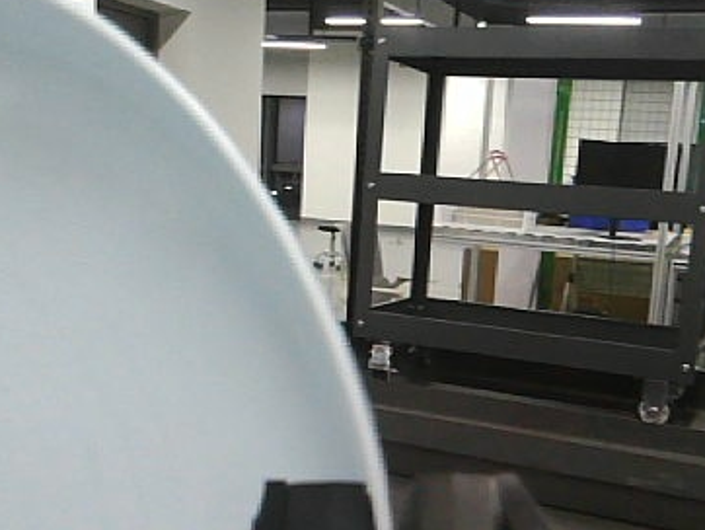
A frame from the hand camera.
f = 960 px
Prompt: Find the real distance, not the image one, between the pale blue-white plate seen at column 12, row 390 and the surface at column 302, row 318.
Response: 2.3 inches.

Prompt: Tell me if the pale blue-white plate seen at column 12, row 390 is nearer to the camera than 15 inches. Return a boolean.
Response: True

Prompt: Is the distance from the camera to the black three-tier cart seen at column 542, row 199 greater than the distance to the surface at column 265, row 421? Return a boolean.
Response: True

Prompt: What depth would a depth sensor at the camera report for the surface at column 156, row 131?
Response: 5.6 inches.

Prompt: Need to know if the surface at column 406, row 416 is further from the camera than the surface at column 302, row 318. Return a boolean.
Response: True

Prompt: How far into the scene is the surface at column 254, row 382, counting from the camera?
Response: 5.6 inches.

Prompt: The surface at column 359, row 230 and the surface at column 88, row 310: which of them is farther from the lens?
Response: The surface at column 359, row 230.

